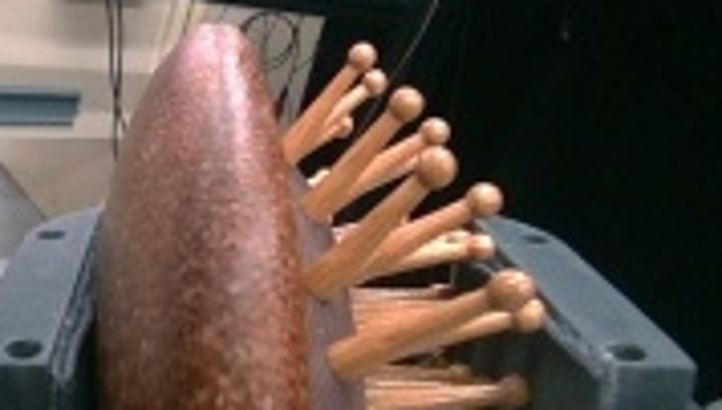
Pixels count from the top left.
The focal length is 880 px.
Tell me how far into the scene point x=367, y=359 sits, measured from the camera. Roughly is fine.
9 cm or so.
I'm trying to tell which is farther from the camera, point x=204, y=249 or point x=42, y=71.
The farther one is point x=42, y=71.
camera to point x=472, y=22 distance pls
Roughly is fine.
Estimated at 140 cm.
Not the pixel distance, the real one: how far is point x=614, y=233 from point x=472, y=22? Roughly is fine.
Around 38 cm.
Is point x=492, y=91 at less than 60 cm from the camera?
No.
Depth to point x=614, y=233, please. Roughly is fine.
The camera is 140 cm from point x=614, y=233.
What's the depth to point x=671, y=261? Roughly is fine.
Maybe 134 cm.
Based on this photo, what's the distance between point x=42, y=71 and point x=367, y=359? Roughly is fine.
Just about 139 cm.
